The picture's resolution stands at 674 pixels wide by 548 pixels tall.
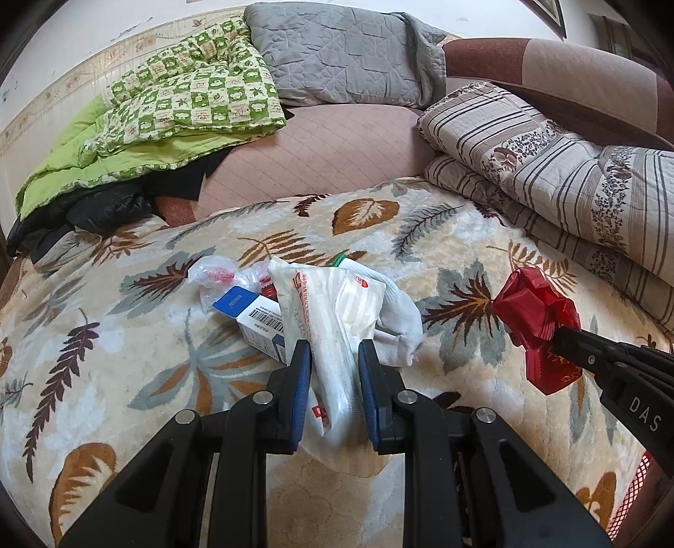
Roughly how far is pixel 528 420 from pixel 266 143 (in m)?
0.60

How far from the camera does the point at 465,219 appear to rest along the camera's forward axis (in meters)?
0.41

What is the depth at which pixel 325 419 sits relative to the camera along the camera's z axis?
0.315 ft

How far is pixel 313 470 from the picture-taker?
0.439 ft

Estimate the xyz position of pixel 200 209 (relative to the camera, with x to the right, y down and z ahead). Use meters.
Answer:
(-0.287, -0.151, 0.484)

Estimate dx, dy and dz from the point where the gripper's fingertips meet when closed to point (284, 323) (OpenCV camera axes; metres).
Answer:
(-0.027, -0.012, 0.004)

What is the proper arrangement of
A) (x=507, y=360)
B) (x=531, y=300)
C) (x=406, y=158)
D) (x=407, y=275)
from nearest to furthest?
(x=531, y=300), (x=507, y=360), (x=407, y=275), (x=406, y=158)

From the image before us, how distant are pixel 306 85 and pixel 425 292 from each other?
1.830 feet

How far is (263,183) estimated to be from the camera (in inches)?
19.90

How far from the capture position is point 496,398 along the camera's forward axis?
166 mm

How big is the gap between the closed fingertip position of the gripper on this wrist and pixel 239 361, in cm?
11.5

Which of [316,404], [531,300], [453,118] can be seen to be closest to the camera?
[316,404]

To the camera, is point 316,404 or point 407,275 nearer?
point 316,404

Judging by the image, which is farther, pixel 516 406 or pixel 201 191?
pixel 201 191

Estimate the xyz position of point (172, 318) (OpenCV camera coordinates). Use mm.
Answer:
(-171, 40, 233)

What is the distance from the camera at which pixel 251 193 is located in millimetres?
505

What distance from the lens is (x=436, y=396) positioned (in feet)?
0.58

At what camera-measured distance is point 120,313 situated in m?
0.24

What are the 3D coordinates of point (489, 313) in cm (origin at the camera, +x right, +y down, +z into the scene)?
(16.7, 3.6, 24.5)

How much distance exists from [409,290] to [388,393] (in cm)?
21.1

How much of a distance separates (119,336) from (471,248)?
46.8 cm

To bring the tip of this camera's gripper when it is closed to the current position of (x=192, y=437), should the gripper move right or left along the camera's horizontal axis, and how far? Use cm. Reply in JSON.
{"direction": "left", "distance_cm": 4.0}

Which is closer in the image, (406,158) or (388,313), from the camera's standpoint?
(388,313)

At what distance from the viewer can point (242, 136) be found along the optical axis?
44.8 cm

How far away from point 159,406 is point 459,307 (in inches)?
11.98

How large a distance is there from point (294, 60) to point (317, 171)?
31.0cm

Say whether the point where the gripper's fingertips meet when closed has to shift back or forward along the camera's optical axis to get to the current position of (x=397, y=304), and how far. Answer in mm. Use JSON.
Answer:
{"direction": "forward", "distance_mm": 58}
